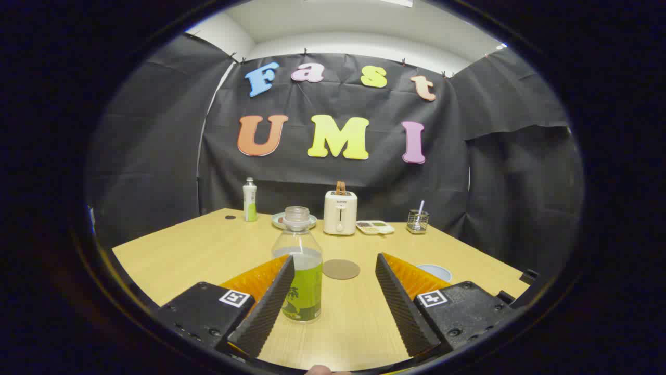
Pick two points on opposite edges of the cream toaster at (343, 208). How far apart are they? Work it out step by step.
Actual size ≈ 12.5 cm
Opposite edges: (323, 207), (357, 209)
Apparent size = sqrt((357 - 323)^2 + (209 - 207)^2) = 34 px
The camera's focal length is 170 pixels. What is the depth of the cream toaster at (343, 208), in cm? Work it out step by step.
Depth = focal length * actual size / apparent size = 170 * 12.5 / 34 = 62.5 cm
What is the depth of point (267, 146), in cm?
84.4
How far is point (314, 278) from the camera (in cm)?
16.3
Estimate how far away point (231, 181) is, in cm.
80.9
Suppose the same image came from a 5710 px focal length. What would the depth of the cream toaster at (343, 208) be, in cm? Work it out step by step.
Depth = focal length * actual size / apparent size = 5710 * 12.5 / 34 = 2099.3 cm
